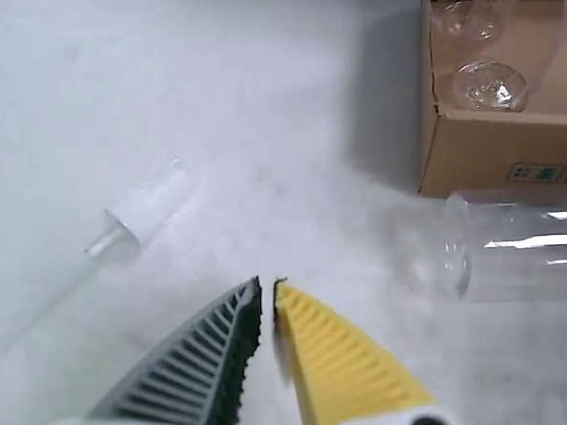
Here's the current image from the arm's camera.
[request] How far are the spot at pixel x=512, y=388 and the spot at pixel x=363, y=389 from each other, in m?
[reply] 0.104 metres
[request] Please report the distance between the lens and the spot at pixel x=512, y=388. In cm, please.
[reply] 16.1 centimetres
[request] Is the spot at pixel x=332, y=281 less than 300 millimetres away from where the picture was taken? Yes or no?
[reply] yes
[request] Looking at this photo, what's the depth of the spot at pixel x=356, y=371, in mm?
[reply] 95 millimetres
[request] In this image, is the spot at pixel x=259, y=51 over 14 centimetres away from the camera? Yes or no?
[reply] yes
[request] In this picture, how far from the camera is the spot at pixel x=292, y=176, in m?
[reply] 0.231 metres
